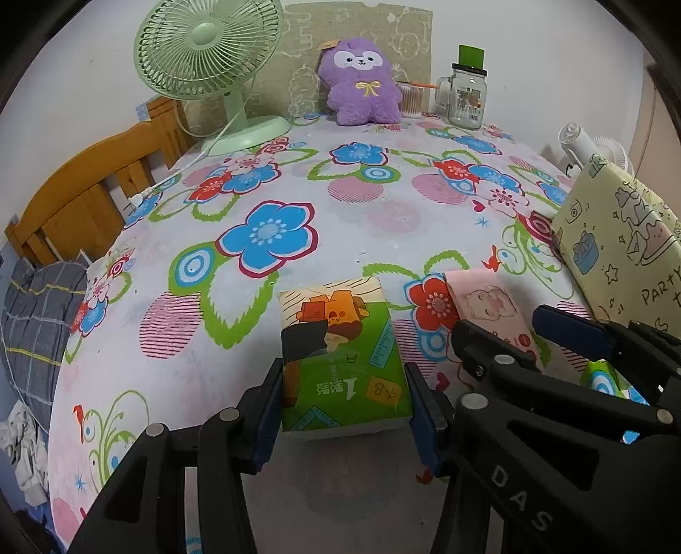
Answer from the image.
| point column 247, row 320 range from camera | 15.0 centimetres. |
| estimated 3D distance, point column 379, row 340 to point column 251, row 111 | 57.8 centimetres. |
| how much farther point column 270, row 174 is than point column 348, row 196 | 4.5 centimetres. |
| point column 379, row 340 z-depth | 10.9 centimetres. |
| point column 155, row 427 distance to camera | 6.2 centimetres. |
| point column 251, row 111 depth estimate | 44.0 centimetres. |
